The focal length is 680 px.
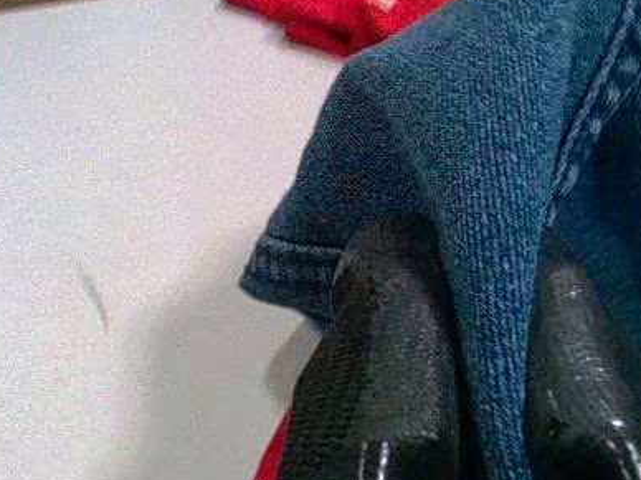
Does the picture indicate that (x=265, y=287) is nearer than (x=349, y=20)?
Yes

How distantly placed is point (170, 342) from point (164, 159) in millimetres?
107

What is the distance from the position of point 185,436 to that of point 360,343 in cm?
14.5

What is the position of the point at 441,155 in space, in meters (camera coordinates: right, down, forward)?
(0.015, -0.010, 0.079)

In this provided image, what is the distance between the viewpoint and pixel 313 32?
0.398 metres

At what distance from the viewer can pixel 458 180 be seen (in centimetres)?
7.4

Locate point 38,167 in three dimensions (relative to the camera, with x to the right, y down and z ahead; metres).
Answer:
(-0.117, -0.031, 0.297)

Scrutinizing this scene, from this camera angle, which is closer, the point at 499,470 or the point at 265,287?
the point at 499,470

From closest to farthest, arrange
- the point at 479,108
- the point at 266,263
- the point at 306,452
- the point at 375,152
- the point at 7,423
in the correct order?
the point at 306,452 → the point at 479,108 → the point at 375,152 → the point at 266,263 → the point at 7,423

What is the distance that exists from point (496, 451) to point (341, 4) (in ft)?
1.232

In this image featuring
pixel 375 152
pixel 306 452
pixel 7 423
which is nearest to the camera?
pixel 306 452

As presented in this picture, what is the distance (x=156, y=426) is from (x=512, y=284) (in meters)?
0.155

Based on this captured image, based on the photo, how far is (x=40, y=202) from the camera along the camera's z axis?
10.98 inches

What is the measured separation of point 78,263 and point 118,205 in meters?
0.034

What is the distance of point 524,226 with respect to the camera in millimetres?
69

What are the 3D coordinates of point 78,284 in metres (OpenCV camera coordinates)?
(-0.082, 0.015, 0.242)

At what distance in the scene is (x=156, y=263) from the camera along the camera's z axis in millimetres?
251

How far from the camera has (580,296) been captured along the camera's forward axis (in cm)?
6.6

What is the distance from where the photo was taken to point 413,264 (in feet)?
0.237

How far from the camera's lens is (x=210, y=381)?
209 millimetres

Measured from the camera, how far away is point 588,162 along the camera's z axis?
114 mm

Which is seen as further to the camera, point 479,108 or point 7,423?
point 7,423
